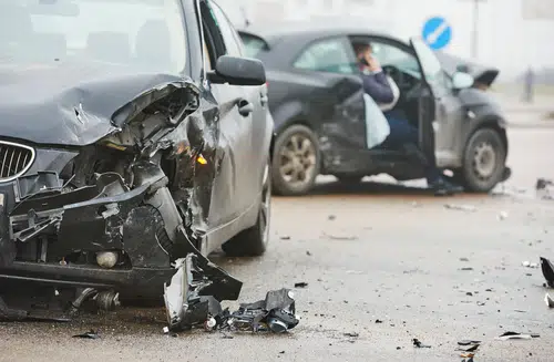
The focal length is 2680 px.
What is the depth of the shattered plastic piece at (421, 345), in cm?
1247.6
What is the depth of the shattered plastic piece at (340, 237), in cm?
2203.8
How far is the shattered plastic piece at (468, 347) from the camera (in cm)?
1231.2
